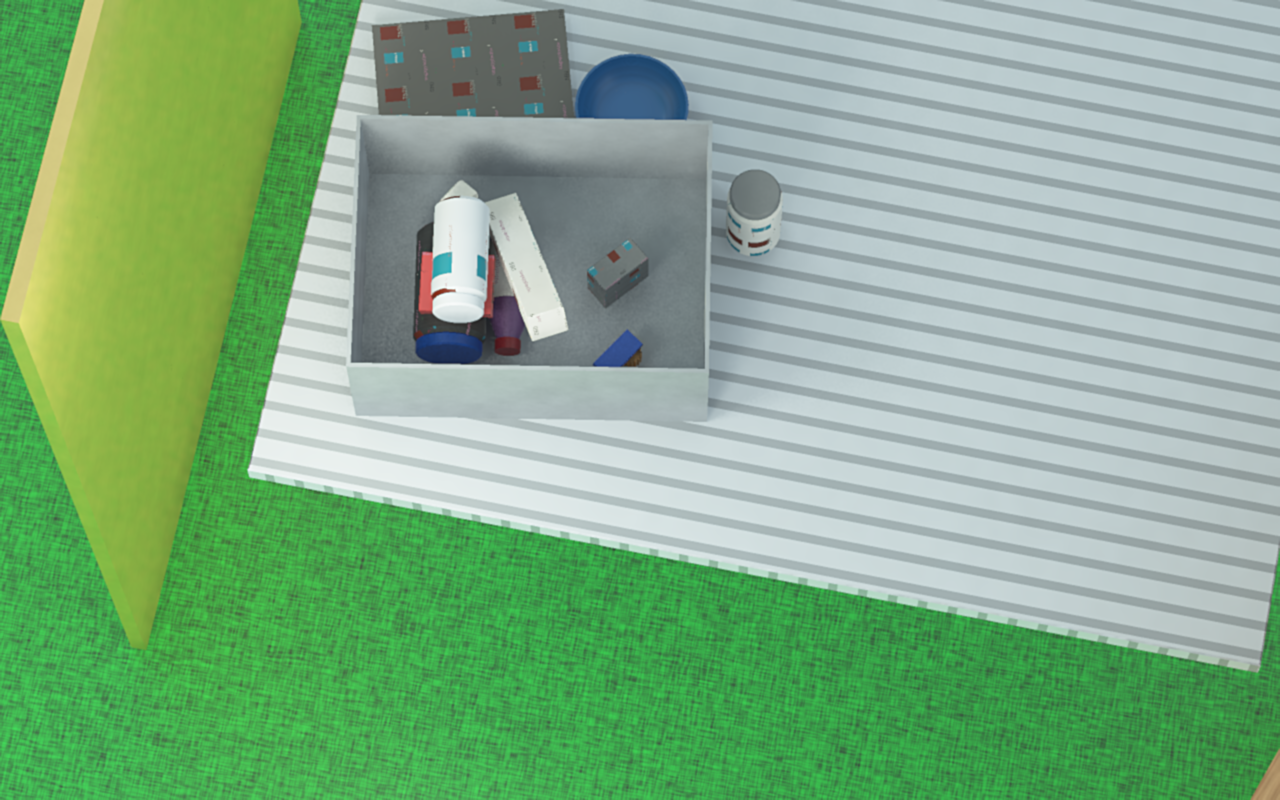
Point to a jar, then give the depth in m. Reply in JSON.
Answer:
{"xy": [754, 212], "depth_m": 5.089}

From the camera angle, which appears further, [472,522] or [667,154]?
[472,522]

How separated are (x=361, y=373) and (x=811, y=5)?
0.735 meters

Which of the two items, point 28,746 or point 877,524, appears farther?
point 28,746

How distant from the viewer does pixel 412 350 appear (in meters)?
5.167

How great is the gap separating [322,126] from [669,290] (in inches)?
44.86

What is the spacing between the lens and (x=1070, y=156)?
5.246m

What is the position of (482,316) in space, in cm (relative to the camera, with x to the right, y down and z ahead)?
(-17.8, -9.4, 510.1)

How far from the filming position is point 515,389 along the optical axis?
5047mm

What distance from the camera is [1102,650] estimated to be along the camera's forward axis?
234.44 inches

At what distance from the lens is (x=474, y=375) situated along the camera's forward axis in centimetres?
500.4

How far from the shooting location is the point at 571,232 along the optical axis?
5214 mm

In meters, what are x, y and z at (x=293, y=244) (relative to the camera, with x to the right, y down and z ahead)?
(-0.471, -0.211, 6.142)

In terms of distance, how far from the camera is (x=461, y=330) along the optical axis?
5094 mm

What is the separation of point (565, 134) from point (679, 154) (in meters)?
0.140

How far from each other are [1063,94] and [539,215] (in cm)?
62.9

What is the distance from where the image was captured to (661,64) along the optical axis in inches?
206.69
